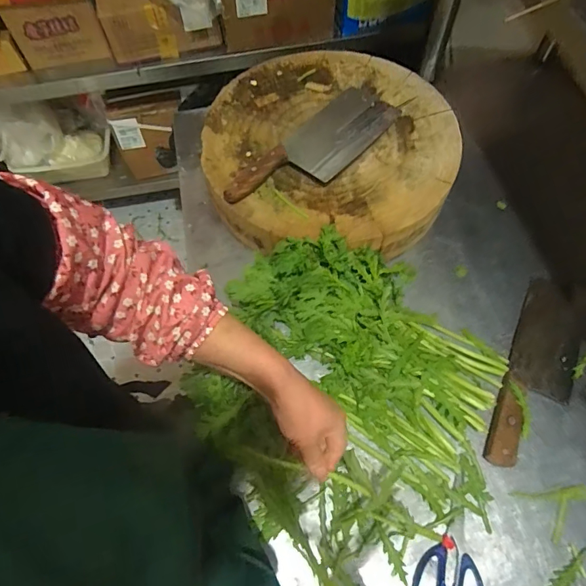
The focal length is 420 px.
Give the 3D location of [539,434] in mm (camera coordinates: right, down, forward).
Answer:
(314, 181, 549)

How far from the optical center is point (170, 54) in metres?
1.132

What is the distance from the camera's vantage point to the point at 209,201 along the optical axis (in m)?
0.721

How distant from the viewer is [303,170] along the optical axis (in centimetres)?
65.1

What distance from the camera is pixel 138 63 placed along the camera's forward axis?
1143 millimetres

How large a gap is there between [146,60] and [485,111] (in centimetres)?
88.5

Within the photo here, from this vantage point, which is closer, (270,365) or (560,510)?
(270,365)

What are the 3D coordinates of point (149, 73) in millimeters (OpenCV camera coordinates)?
(-400, -614, 1170)

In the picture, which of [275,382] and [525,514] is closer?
[275,382]

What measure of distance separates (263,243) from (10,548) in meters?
0.498

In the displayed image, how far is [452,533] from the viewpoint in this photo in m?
0.504

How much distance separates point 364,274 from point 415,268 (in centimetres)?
8.6

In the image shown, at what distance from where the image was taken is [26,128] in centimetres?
128.7

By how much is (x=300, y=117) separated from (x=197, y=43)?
612mm

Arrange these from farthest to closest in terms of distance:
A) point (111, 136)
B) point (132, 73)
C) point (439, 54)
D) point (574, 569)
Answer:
point (111, 136) → point (132, 73) → point (439, 54) → point (574, 569)

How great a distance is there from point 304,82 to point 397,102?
168 mm

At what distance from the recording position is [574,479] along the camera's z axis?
0.526 m

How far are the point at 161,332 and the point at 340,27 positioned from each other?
1121 mm

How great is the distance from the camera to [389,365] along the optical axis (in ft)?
1.887

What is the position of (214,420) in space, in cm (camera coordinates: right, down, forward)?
(-9.0, 14.7, 49.0)

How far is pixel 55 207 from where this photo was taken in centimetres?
31.8

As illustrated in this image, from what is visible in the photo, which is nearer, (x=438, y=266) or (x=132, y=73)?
(x=438, y=266)

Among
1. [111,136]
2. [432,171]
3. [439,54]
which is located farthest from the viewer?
[111,136]
